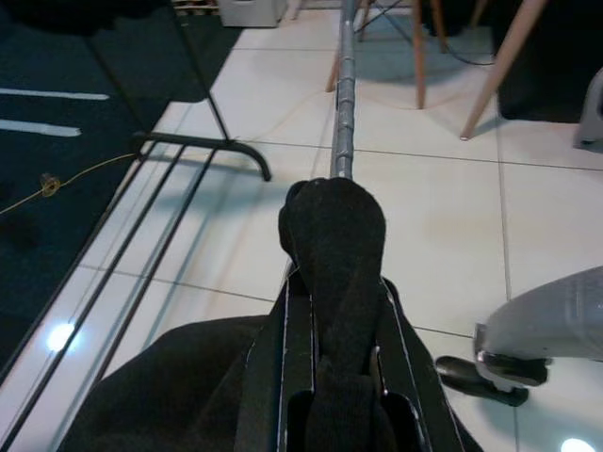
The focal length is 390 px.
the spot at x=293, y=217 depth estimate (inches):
3.7
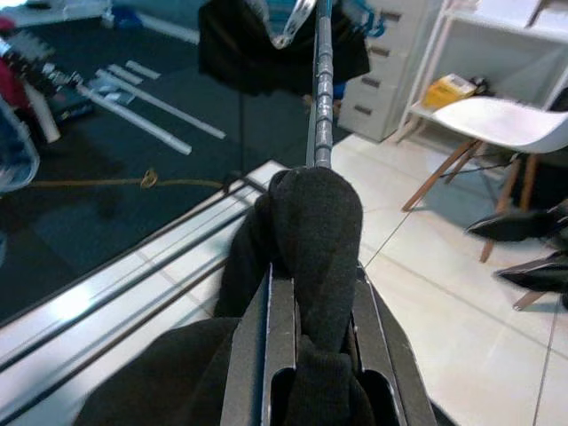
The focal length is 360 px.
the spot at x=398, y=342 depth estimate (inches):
2.8
